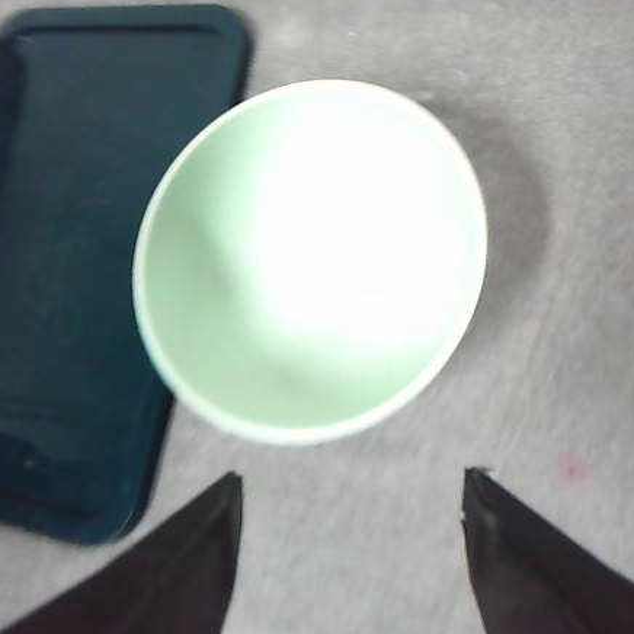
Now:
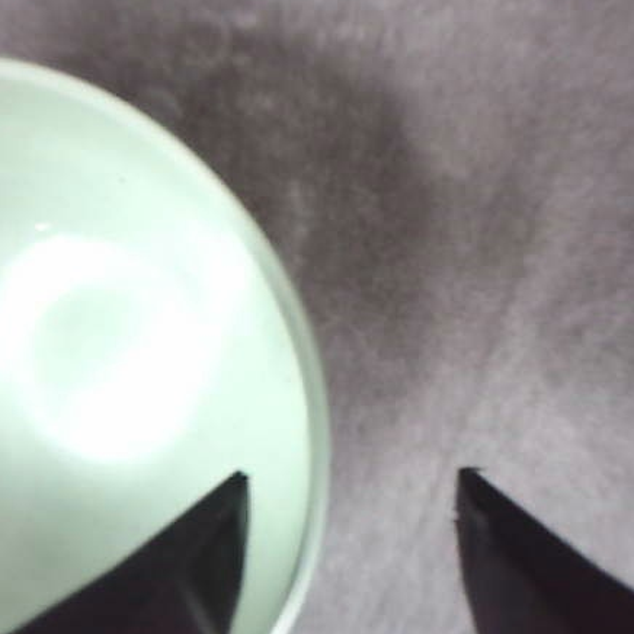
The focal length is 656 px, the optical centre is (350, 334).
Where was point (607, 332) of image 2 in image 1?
out of view
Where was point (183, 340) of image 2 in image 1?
[383, 262]
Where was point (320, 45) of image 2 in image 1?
[465, 105]
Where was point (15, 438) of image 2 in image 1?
[275, 327]
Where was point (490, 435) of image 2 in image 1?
[572, 304]
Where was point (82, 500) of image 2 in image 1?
[313, 364]
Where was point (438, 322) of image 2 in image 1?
[536, 241]
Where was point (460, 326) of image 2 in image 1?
[549, 242]
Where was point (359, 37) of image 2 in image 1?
[486, 99]
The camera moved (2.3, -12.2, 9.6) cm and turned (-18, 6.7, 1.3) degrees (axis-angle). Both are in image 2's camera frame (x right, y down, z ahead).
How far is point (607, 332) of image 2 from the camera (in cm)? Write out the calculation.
Same point in image 1: out of view, so can't triangulate
Depth by eye ≈ 15.5 cm
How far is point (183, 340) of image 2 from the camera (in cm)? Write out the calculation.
Same point in image 1: (383, 262)
Lens distortion: small
Corrected for the turn = (383, 262) rotated by (18, -6.7, -1.3) degrees = (301, 38)
Shift in y = 38 - 340 = -302 px
Pixels from centre = 38 - 334 = -296 px
Depth = (focal length * move down - pixels from centre * move ahead) / shift = (656 * (-12.2) - (-296) * 9.6) / (-302) = (-8003.2 - (-2841.6)) / (-302) = -5161.6 / (-302) = 17.1 cm
